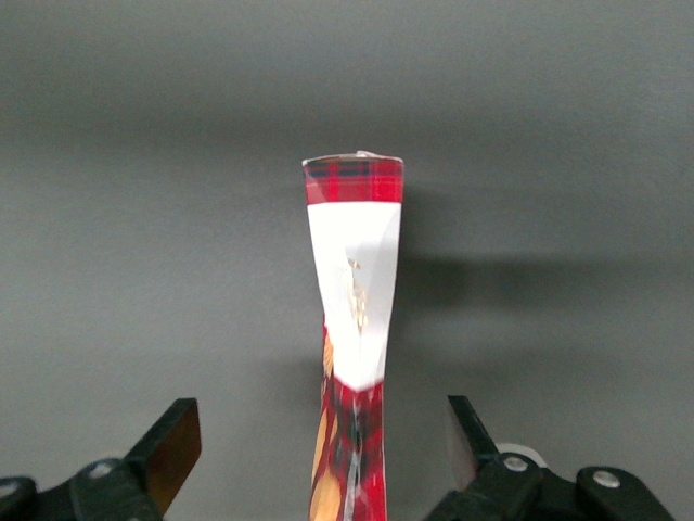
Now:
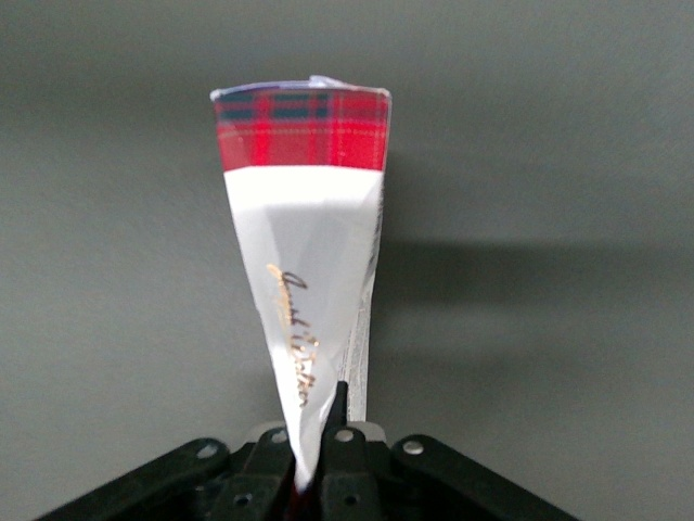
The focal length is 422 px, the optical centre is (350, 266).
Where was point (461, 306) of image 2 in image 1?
[468, 308]
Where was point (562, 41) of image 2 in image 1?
[548, 90]
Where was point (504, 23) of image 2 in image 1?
[500, 76]
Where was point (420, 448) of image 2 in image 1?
on the gripper
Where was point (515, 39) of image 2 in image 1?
[509, 89]
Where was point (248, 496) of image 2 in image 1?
on the gripper
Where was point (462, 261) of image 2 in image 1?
[468, 270]
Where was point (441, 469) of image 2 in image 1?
on the gripper
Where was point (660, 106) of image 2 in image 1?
[632, 142]
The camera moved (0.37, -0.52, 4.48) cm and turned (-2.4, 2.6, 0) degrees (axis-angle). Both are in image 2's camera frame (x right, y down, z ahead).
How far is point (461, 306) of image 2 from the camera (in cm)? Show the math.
Match in image 1: (468, 308)
Lens distortion: small
Corrected for the turn = (468, 308) rotated by (2.4, -2.6, 0) degrees = (447, 290)
Parallax in y = 290 - 306 = -16 px
Pixels from centre = 290 - 266 = 24 px
Depth = (focal length * move down - pixels from centre * move ahead) / parallax = (422 * (-0.52) - 24 * 4.48) / (-16) = (-219.44 - 107.52) / (-16) = -326.96 / (-16) = 20.4 cm
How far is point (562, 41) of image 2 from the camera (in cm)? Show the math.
Match in image 1: (548, 90)
Lens distortion: small
Corrected for the turn = (548, 90) rotated by (2.4, -2.6, 0) degrees = (528, 73)
Parallax in x = 528 - 562 = -34 px
Pixels from centre = 528 - 350 = 178 px
Depth = (focal length * move right - pixels from centre * move ahead) / parallax = (422 * 0.37 - 178 * 4.48) / (-34) = (156.14 - 797.44) / (-34) = -641.3 / (-34) = 18.9 cm
